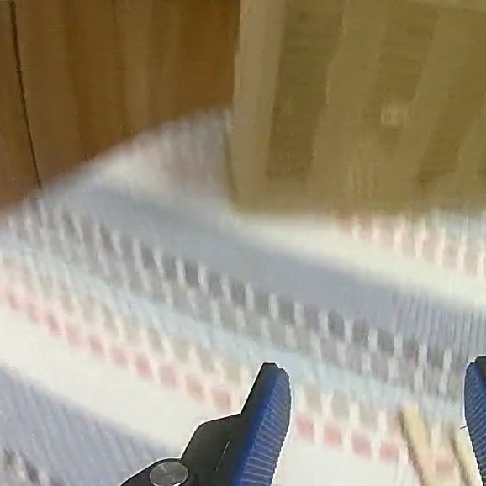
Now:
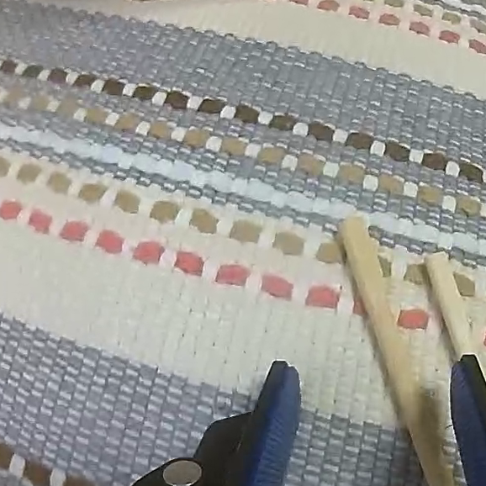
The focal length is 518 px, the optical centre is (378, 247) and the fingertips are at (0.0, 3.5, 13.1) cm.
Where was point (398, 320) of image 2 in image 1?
[436, 470]
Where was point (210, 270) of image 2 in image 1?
[319, 432]
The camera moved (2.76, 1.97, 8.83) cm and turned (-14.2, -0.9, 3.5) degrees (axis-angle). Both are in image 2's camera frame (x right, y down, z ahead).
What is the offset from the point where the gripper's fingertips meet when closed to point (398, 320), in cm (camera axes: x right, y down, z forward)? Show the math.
In image 1: (436, 470)
Lens distortion: too large to triangulate
Estimated depth ≈ 14.4 cm
Right of the camera = (x - centre x) * depth / focal length = (398 - 378) * 14.4 / 518 = 0.6 cm
Down from the camera = (y - centre y) * depth / focal length = (320 - 247) * 14.4 / 518 = 2.0 cm
From the fingertips = (right, down, depth) - fingertips = (0.6, 2.0, 14.4) - (0.0, 3.5, 13.1) = (0.6, -1.5, 1.3) cm
Between the fingers? no
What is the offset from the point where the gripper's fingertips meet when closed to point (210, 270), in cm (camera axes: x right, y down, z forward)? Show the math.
In image 1: (319, 432)
Lens distortion: small
Without the rotation = (319, 432) rotated by (14.2, 0.9, -3.5) degrees = (337, 299)
Shift in x = 337 - 210 = 127 px
Pixels from centre = 337 - 378 = -41 px
Depth = (focal length * move right - pixels from centre * move ahead) / shift = (518 * 2.76 - (-41) * 8.83) / 127 = (1429.68 - (-362.03)) / 127 = 1791.71 / 127 = 14.1 cm
Right of the camera = (x - centre x) * depth / focal length = (210 - 378) * 14.1 / 518 = -4.6 cm
Down from the camera = (y - centre y) * depth / focal length = (270 - 247) * 14.1 / 518 = 0.6 cm
From the fingertips = (right, down, depth) - fingertips = (-4.6, 0.6, 14.1) - (0.0, 3.5, 13.1) = (-4.6, -2.9, 1.0) cm
Between the fingers? no
